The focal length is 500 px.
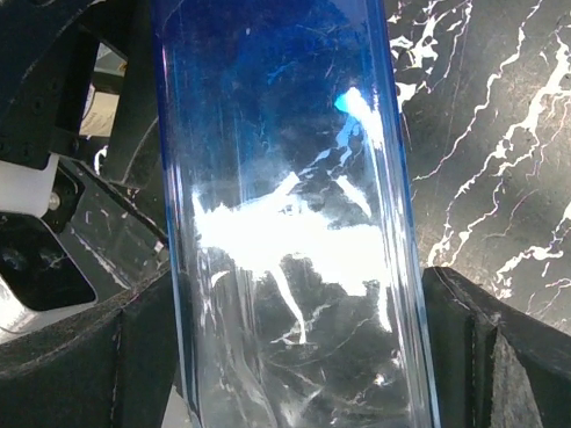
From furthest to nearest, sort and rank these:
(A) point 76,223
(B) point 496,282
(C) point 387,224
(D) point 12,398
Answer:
1. (A) point 76,223
2. (B) point 496,282
3. (C) point 387,224
4. (D) point 12,398

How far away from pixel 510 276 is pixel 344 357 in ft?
0.976

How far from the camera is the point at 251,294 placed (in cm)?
12.0

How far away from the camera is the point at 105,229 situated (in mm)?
560

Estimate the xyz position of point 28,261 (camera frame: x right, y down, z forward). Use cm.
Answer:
(-8.3, 1.5, 17.1)

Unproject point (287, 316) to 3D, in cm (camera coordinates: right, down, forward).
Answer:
(0.1, 2.4, 11.8)

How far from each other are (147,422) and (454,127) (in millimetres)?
326

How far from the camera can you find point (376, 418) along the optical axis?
11.4 cm

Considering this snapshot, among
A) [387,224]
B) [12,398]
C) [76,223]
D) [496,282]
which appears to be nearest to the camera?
[12,398]

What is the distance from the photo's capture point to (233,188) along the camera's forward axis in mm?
122

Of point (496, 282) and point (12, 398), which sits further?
point (496, 282)

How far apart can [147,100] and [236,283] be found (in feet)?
0.281

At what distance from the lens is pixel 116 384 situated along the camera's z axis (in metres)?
0.101

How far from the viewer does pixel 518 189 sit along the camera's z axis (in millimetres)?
359

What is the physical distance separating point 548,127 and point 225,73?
11.95 inches

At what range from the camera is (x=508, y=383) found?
7.8 cm

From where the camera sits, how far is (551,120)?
34.4cm

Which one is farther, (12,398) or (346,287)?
(346,287)

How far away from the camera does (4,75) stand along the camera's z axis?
12.6cm

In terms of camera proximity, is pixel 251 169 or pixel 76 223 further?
pixel 76 223

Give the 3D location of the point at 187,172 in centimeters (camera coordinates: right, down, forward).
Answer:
(-2.3, -1.0, 12.6)

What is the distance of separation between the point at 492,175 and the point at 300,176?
0.961 ft

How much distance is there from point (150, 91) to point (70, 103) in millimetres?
26
